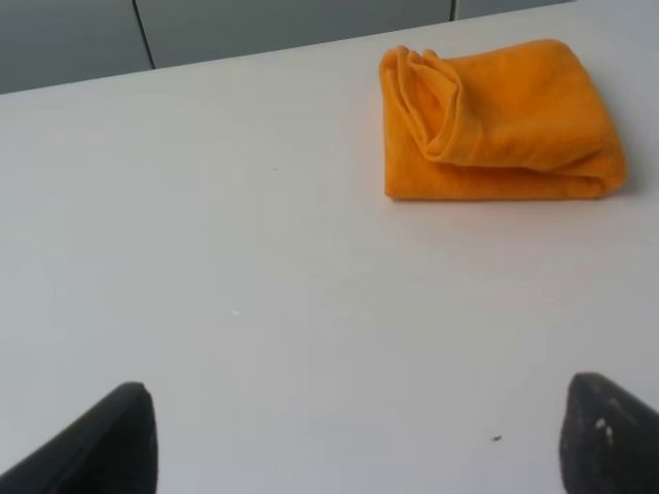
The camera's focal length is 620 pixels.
Let me know the depth of the spot at pixel x=476, y=90.
51.8 centimeters
Out of the spot at pixel x=34, y=188 and the spot at pixel x=183, y=411, which one is the farther away?
the spot at pixel x=34, y=188
What's the camera depth reading for the spot at pixel x=161, y=151?
56.3 centimeters
Depth reading at the spot at pixel x=365, y=89?
61.7 centimeters
Compute the depth of the spot at pixel x=207, y=235 in camera coordinates.
49.6 centimeters
Depth to the spot at pixel x=221, y=217, please.
50.8 centimeters
